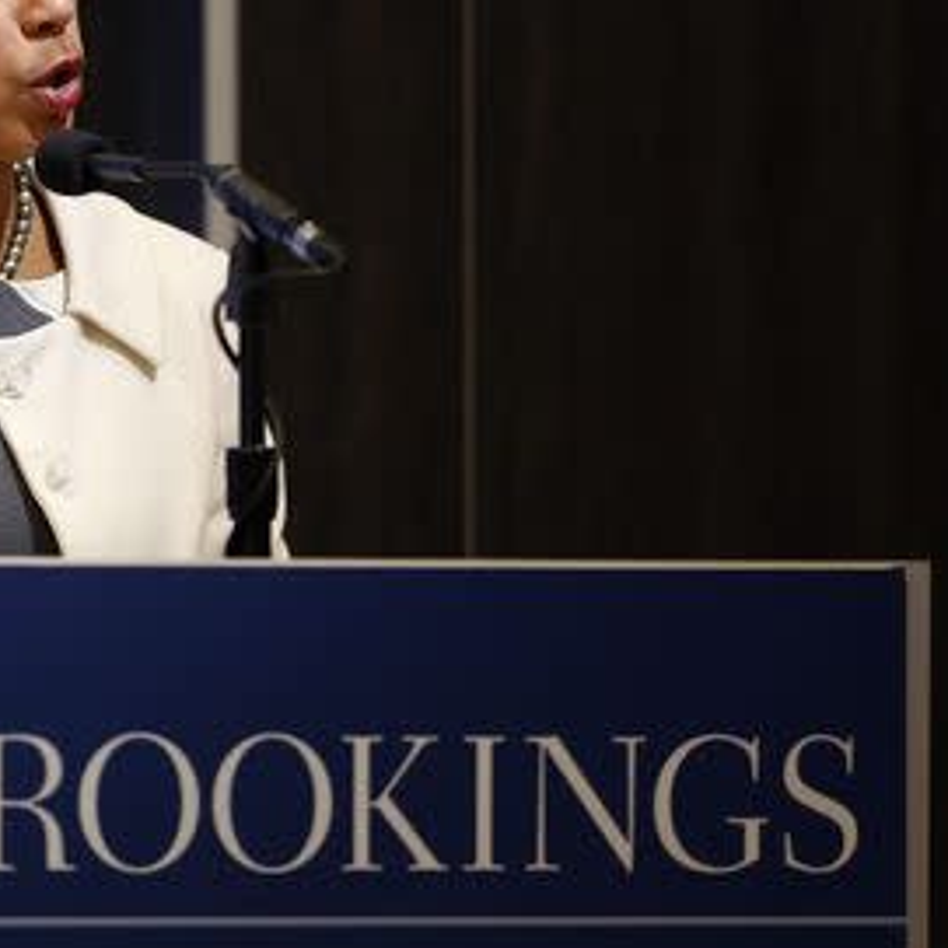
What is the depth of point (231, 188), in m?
6.127
